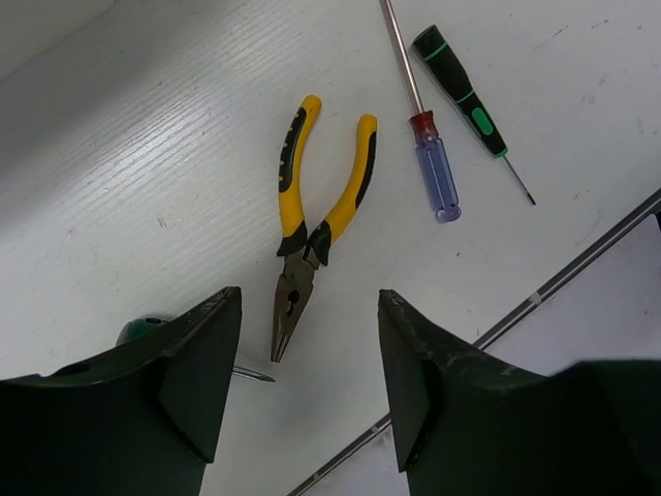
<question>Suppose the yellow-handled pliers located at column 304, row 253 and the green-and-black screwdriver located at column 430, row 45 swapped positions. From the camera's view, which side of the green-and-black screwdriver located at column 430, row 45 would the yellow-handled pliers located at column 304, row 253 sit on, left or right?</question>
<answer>right</answer>
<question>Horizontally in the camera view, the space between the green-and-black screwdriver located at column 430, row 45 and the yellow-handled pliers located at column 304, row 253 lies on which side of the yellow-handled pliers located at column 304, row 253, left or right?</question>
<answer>right</answer>
